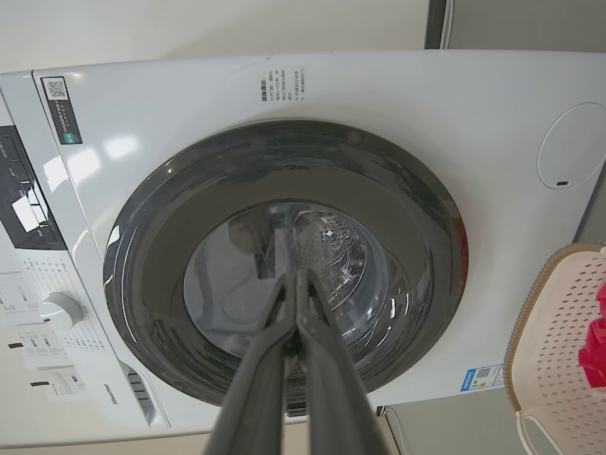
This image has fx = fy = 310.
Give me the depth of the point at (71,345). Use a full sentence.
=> The camera is separated from the point at (71,345) by 46 cm.
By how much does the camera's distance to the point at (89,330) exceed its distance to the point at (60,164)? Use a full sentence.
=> Relative to the camera, the point at (89,330) is deeper than the point at (60,164) by 10 cm.
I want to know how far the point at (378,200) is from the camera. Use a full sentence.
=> The point at (378,200) appears at a camera distance of 38 cm.
